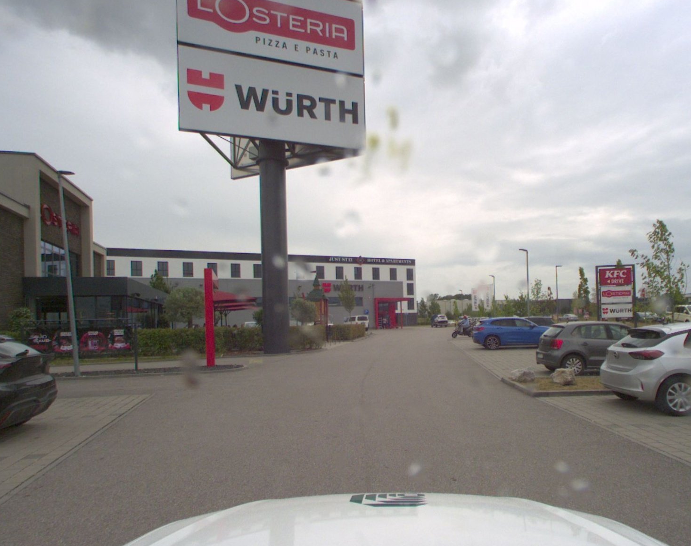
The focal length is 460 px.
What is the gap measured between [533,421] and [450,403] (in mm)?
1844

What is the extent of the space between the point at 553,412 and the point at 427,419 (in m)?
2.09

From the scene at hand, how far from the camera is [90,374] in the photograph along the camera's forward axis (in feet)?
48.0

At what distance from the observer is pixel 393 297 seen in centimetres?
6413

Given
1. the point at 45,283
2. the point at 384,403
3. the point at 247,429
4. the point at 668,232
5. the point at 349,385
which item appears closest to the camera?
the point at 247,429

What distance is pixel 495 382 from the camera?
10705 mm

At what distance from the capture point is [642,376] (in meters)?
6.74

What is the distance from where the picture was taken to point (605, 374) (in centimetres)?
772

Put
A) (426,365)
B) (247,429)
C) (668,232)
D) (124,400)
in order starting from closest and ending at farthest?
(247,429) → (124,400) → (426,365) → (668,232)

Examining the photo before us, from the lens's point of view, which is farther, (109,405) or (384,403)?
(109,405)

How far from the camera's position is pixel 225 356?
19695mm

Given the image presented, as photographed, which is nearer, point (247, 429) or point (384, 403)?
point (247, 429)

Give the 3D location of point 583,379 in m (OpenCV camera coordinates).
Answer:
(5.55, 2.44, 9.99)

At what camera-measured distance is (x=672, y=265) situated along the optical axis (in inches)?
789

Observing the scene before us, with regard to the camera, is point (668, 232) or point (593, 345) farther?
point (668, 232)

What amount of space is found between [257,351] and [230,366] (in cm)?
704

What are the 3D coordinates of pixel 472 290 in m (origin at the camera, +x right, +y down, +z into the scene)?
(22.25, 3.06, 77.79)

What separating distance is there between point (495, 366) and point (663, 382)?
7.80 meters

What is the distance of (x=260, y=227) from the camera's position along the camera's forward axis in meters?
21.9

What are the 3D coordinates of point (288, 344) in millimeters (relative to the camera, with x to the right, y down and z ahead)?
(-2563, 3352, 21361)

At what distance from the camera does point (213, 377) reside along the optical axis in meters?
13.0

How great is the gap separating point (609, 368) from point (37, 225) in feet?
83.1

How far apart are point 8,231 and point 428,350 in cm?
1963
